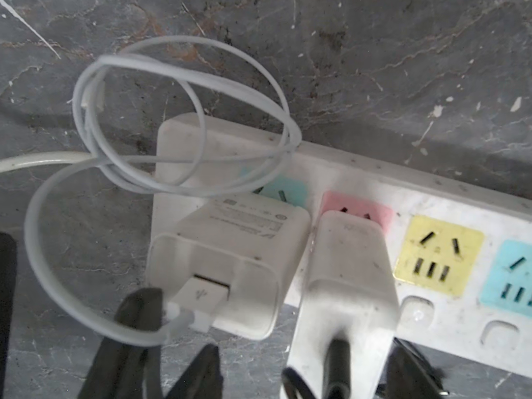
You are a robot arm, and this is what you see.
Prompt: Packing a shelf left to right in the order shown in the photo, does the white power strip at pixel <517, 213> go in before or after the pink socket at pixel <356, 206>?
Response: after

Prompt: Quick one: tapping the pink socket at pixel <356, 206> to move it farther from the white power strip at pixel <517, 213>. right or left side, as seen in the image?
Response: right

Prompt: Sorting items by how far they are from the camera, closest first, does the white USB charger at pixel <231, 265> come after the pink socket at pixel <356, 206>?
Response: no

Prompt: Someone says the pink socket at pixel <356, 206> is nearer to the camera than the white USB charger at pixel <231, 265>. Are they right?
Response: no

